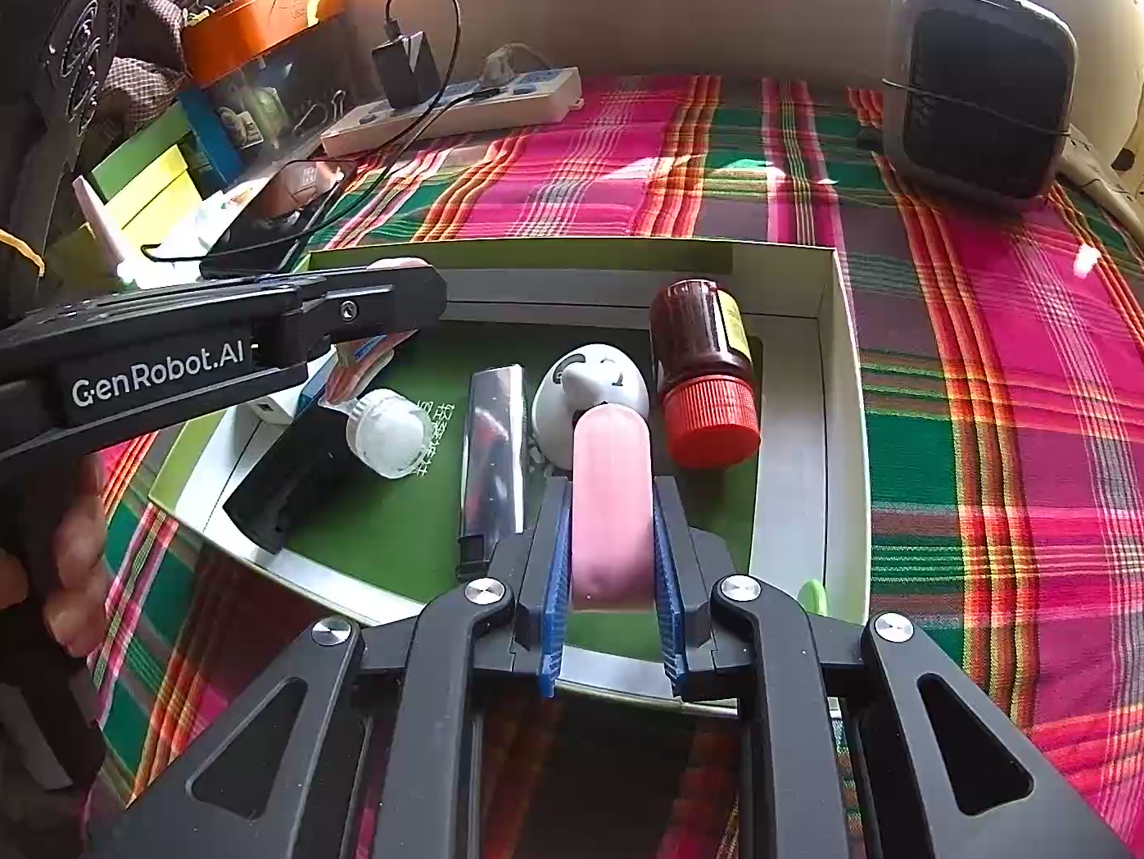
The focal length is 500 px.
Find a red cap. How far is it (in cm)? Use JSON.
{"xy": [710, 417], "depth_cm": 13.2}
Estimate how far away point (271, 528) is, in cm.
13.9
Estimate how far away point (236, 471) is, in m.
0.18
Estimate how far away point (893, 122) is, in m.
0.23
